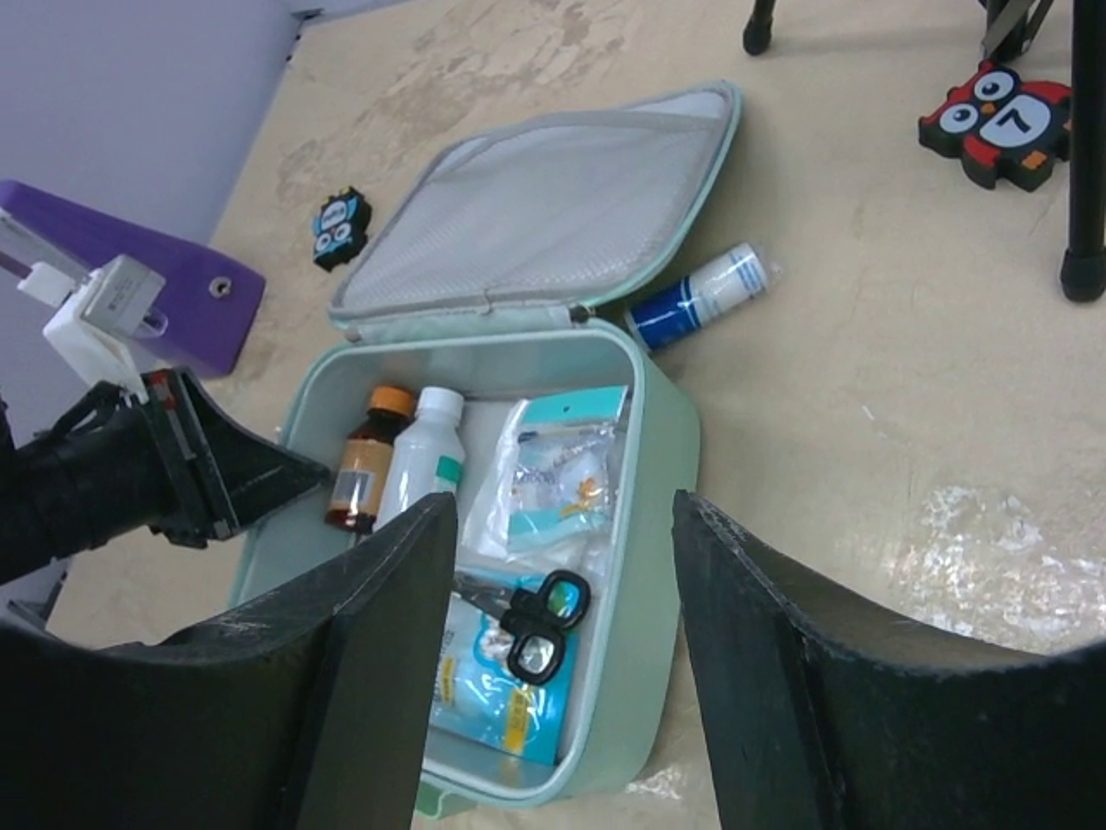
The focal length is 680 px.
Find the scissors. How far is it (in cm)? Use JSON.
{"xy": [543, 614], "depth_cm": 35.7}
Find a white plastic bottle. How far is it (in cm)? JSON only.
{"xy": [427, 459], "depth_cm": 41.9}
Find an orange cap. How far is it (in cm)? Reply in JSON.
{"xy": [393, 398], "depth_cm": 45.7}
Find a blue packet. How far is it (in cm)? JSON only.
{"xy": [481, 704], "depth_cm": 36.2}
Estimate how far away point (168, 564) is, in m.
0.587
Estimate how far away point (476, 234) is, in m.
0.426
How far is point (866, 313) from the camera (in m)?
0.367
